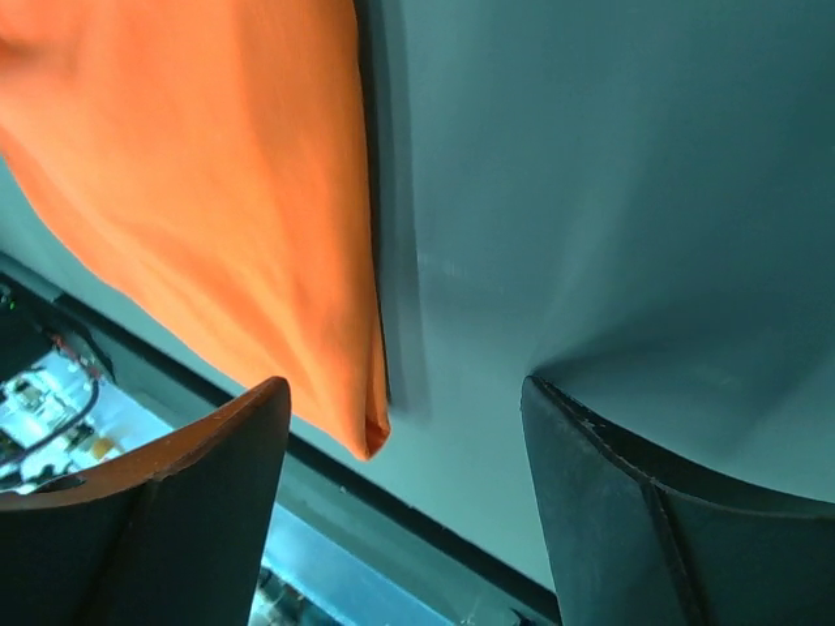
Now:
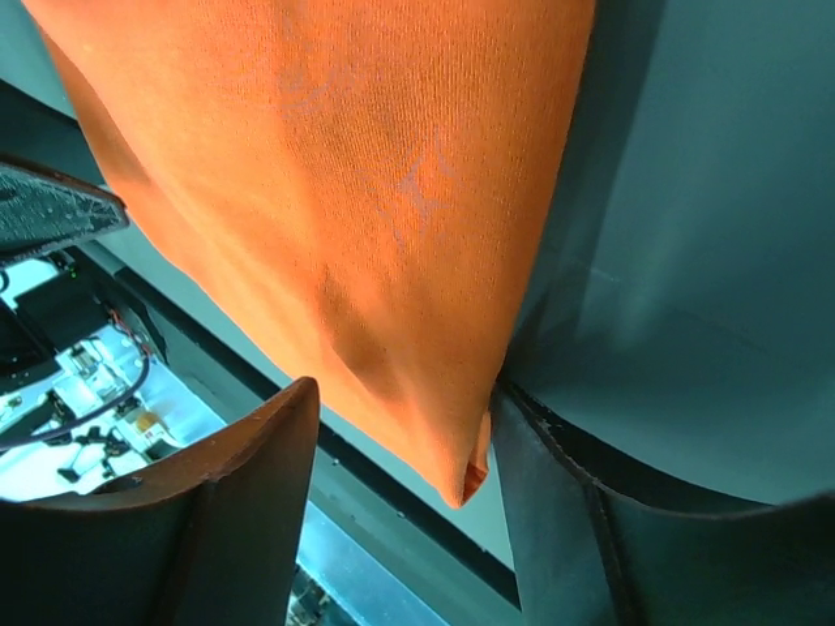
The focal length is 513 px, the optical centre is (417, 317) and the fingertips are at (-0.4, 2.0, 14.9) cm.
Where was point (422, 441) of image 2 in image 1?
[322, 402]
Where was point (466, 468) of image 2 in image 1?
[365, 424]
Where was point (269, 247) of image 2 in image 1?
[181, 261]
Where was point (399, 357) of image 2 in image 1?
[293, 336]
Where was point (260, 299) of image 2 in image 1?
[184, 305]
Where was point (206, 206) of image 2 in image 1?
[126, 232]
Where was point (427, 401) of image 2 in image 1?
[318, 368]
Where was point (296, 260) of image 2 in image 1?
[204, 269]
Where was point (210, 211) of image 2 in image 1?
[130, 236]
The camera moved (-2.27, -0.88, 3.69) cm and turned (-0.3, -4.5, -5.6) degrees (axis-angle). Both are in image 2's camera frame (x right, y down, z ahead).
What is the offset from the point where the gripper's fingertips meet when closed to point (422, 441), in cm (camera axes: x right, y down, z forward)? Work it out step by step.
Same point in image 1: (322, 402)
Lens distortion: small
Corrected for the turn = (322, 402) rotated by (0.3, 4.5, 5.6) degrees = (356, 391)
Shift in x = 356 - 422 = -66 px
Pixels from centre = 356 - 417 = -61 px
Depth = (focal length × move right - pixels from centre × move ahead) / shift = (513 × (-2.27) - (-61) × 3.69) / (-66) = (-1164.51 - (-225.09)) / (-66) = -939.42 / (-66) = 14.2 cm
Right of the camera = (x - centre x) × depth / focal length = (422 - 417) × 14.2 / 513 = 0.1 cm
Down from the camera = (y - centre y) × depth / focal length = (441 - 317) × 14.2 / 513 = 3.4 cm
From the fingertips = (right, down, depth) - fingertips = (0.1, 3.4, 14.2) - (-0.4, 2.0, 14.9) = (0.5, 1.4, -0.7) cm
If I closed now, would that point be between the fingertips? yes
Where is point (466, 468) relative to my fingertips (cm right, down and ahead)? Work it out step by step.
Same point in image 1: (365, 424)
Lens distortion: small
Corrected for the turn = (365, 424) rotated by (0.3, 4.5, 5.6) degrees = (395, 417)
Shift in x = 395 - 466 = -71 px
Pixels from centre = 395 - 417 = -22 px
Depth = (focal length × move right - pixels from centre × move ahead) / shift = (513 × (-2.27) - (-22) × 3.69) / (-71) = (-1164.51 - (-81.18)) / (-71) = -1083.33 / (-71) = 15.3 cm
Right of the camera = (x - centre x) × depth / focal length = (466 - 417) × 15.3 / 513 = 1.5 cm
Down from the camera = (y - centre y) × depth / focal length = (468 - 317) × 15.3 / 513 = 4.5 cm
From the fingertips = (right, down, depth) - fingertips = (1.5, 4.5, 15.3) - (-0.4, 2.0, 14.9) = (1.9, 2.5, 0.4) cm
If I closed now, would that point be between the fingertips? no
